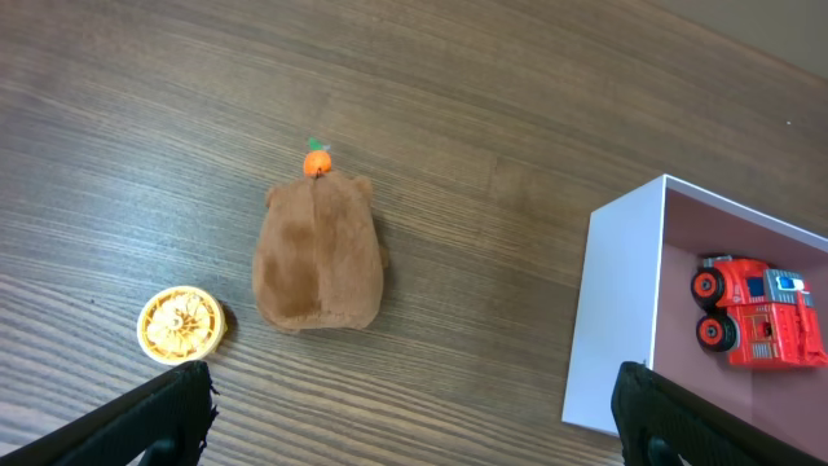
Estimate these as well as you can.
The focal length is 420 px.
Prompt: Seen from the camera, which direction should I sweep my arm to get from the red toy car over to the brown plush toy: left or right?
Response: Left.

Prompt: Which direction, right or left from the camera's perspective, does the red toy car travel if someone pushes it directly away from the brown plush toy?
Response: Right.

